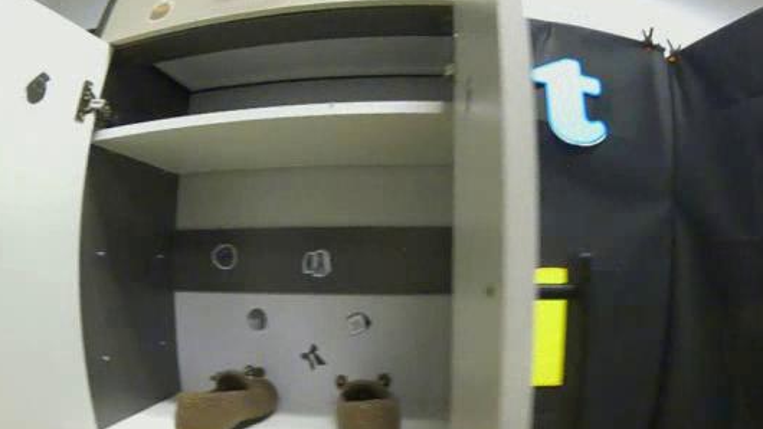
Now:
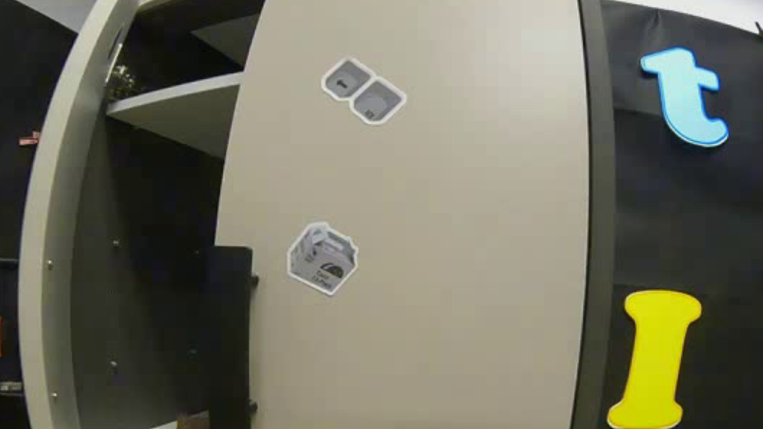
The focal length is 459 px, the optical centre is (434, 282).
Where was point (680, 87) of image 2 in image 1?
[565, 94]
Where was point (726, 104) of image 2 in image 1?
[606, 107]
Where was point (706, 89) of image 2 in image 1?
[588, 95]
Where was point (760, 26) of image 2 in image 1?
[646, 34]
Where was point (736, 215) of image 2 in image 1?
[612, 203]
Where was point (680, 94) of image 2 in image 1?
[564, 100]
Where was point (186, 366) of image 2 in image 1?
[158, 355]
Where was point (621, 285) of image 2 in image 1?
hidden
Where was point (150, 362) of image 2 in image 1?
[133, 353]
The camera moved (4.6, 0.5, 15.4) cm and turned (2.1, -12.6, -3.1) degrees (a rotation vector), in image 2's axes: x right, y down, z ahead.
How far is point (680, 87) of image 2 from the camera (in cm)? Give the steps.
Match in image 1: (565, 94)
Lens distortion: too large to triangulate
Depth by eye ≈ 84.0 cm
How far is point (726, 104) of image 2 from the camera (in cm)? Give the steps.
Match in image 1: (606, 107)
Lens distortion: too large to triangulate
Depth by eye ≈ 83.0 cm
